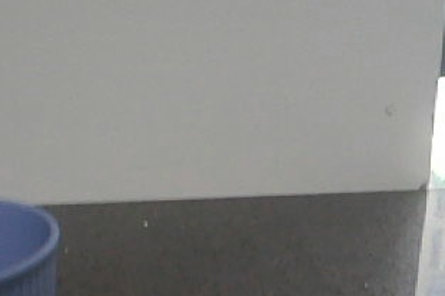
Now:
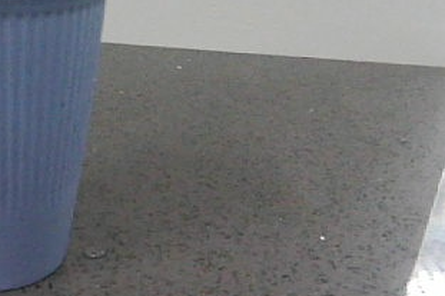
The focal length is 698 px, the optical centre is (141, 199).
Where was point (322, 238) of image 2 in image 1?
out of view
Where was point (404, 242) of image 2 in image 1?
out of view
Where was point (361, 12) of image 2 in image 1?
[311, 148]
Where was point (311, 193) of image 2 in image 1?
out of view
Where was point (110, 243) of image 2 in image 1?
out of view
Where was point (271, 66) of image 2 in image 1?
[233, 211]
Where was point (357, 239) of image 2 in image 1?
out of view
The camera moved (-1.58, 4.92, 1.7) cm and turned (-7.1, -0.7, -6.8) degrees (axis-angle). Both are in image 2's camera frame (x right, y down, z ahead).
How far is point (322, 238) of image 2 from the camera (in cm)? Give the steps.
In image 1: out of view, so can't triangulate
Depth ≈ 30.2 cm
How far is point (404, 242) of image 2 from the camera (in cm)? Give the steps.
In image 1: out of view, so can't triangulate
Depth ≈ 30.4 cm
